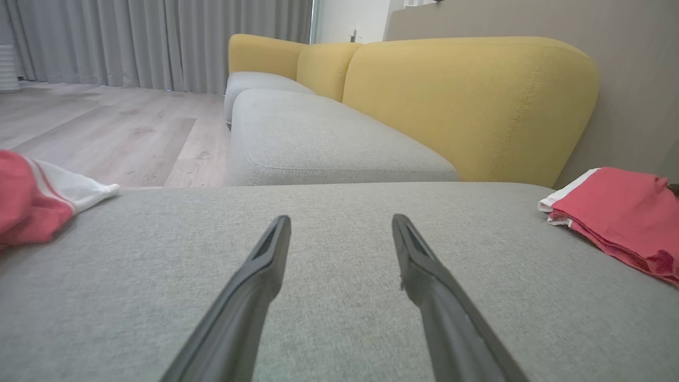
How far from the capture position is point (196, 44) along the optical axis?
9.067 ft

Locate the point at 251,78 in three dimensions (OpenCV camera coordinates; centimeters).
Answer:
(-61.6, -87.4, 180.5)

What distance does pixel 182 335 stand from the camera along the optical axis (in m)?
0.138

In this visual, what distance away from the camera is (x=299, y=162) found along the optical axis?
1.744ft

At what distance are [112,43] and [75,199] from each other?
3461 mm

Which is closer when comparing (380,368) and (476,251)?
(380,368)

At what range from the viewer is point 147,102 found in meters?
2.207

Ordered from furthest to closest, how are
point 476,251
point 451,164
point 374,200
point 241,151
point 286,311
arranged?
point 451,164
point 241,151
point 374,200
point 476,251
point 286,311

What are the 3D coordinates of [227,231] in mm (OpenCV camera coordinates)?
(-98, 25, 226)

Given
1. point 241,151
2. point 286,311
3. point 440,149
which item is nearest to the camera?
point 286,311

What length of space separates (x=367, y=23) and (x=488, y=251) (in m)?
2.081

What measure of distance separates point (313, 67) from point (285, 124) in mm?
1529

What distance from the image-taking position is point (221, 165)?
4.185 feet

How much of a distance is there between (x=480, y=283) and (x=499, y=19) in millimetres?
1162

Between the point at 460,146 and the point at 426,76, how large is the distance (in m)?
0.304

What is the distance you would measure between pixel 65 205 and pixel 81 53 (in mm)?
3568

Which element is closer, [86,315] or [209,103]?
[86,315]

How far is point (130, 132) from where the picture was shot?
4.860 ft

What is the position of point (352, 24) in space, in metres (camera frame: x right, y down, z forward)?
(0.105, -1.437, 2.063)

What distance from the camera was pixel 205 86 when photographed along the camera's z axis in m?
2.978

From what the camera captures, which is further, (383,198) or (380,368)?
(383,198)

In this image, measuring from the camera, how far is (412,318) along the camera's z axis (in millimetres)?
169

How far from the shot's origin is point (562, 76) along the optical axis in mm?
580
